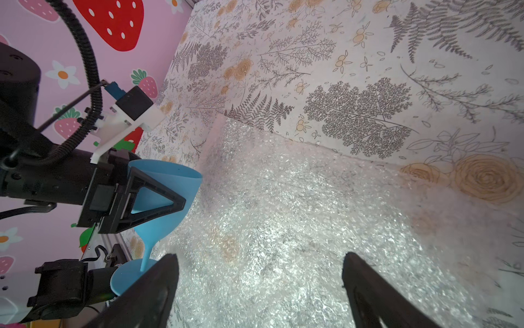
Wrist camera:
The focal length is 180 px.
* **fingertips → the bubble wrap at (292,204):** 15.5 centimeters.
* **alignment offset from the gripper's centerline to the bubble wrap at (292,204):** 4.3 centimeters to the right, then 6.9 centimeters down.
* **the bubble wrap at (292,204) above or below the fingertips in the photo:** Above.
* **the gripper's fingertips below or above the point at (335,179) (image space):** Below.
